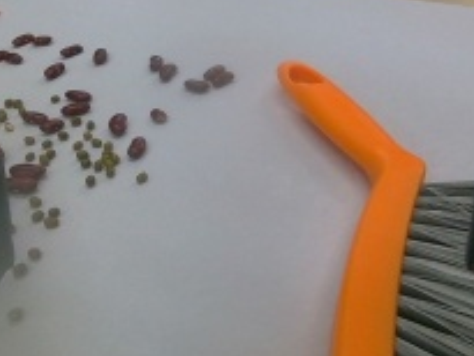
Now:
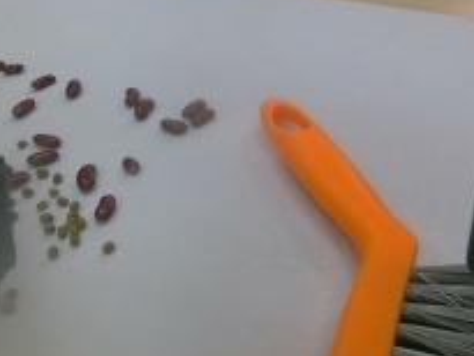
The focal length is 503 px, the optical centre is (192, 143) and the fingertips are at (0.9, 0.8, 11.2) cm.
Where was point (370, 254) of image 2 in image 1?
[381, 176]
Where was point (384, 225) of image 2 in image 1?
[395, 153]
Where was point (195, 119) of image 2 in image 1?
[216, 80]
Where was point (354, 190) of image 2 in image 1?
[366, 128]
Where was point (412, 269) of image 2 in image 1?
[422, 186]
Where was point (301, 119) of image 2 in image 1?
[315, 76]
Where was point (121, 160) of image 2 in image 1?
[149, 111]
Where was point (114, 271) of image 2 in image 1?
[148, 197]
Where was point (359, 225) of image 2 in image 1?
[371, 155]
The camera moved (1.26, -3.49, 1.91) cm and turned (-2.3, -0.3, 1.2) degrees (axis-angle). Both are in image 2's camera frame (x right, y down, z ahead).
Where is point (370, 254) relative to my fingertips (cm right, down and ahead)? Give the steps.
In image 1: (381, 176)
Lens distortion: small
Without the rotation = (381, 176) rotated by (2.3, 0.3, -1.2) degrees = (384, 152)
Parallax in y = 152 - 254 = -102 px
Pixels from centre = 152 - 143 = 9 px
Depth = (focal length * move down - pixels from centre * move ahead) / parallax = (503 * (-3.49) - 9 * 1.91) / (-102) = (-1755.47 - 17.19) / (-102) = -1772.66 / (-102) = 17.4 cm
Right of the camera = (x - centre x) * depth / focal length = (370 - 192) * 17.4 / 503 = 6.2 cm
Down from the camera = (y - centre y) * depth / focal length = (254 - 143) * 17.4 / 503 = 3.8 cm
Offset = (right, down, depth) - fingertips = (6.2, 3.8, 17.4) - (0.9, 0.8, 11.2) = (5.3, 3.0, 6.2) cm
If I closed now, would that point be between the fingertips? no
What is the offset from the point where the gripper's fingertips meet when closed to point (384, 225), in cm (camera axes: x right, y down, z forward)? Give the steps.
In image 1: (395, 153)
Lens distortion: small
Without the rotation = (395, 153) rotated by (2.3, 0.3, -1.2) degrees = (398, 129)
Parallax in y = 129 - 225 = -96 px
Pixels from centre = 129 - 143 = -14 px
Depth = (focal length * move down - pixels from centre * move ahead) / parallax = (503 * (-3.49) - (-14) * 1.91) / (-96) = (-1755.47 - (-26.74)) / (-96) = -1728.73 / (-96) = 18.0 cm
Right of the camera = (x - centre x) * depth / focal length = (384 - 192) * 18.0 / 503 = 6.9 cm
Down from the camera = (y - centre y) * depth / focal length = (225 - 143) * 18.0 / 503 = 2.9 cm
Offset = (right, down, depth) - fingertips = (6.9, 2.9, 18.0) - (0.9, 0.8, 11.2) = (6.0, 2.1, 6.8) cm
If I closed now, would that point be between the fingertips? no
